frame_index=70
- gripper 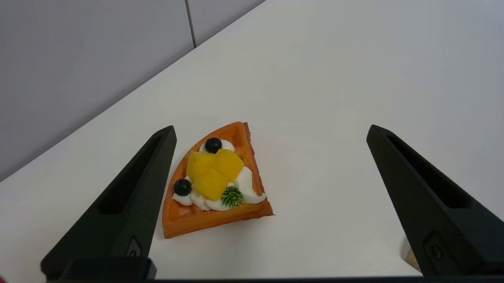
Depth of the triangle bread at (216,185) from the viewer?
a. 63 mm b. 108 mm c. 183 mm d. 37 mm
c
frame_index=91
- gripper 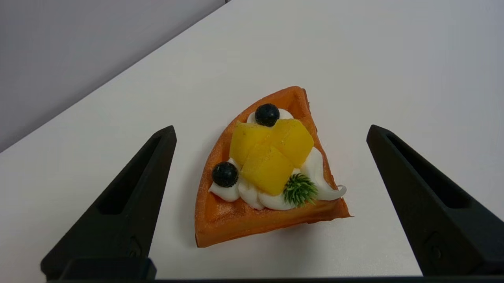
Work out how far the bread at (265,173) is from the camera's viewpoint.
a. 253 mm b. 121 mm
b
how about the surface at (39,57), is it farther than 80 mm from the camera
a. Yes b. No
a
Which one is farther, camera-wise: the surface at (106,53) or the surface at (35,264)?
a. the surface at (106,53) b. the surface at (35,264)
a
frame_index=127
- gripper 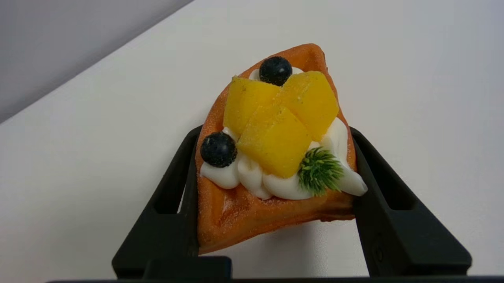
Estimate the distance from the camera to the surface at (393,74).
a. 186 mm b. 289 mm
a
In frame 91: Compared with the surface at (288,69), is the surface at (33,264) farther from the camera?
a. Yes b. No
b
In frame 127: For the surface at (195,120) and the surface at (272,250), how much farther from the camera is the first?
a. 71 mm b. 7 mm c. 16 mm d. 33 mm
d
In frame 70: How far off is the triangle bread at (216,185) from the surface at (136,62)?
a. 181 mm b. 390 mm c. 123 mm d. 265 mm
a
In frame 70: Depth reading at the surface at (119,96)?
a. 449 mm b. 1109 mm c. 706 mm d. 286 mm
d
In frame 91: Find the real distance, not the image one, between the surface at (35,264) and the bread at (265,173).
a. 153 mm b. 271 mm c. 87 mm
a
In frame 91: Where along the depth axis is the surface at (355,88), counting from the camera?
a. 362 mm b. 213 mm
b
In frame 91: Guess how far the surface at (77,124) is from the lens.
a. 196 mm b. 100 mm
a
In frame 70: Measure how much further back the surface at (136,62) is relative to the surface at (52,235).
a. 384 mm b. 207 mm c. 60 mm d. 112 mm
c
